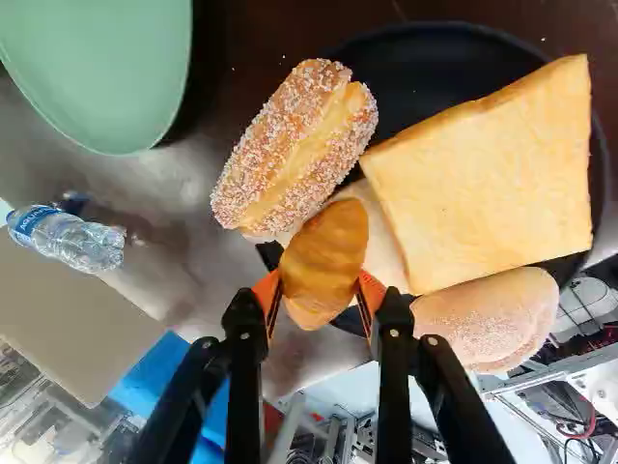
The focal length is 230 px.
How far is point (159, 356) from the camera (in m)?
1.69
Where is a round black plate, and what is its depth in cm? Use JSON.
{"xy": [415, 81], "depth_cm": 14.0}
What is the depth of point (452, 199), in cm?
13.9
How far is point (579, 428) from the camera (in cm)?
54.8
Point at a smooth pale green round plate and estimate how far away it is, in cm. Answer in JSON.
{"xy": [107, 68], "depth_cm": 19.3}
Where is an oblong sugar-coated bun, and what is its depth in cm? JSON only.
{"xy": [294, 145], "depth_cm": 12.1}
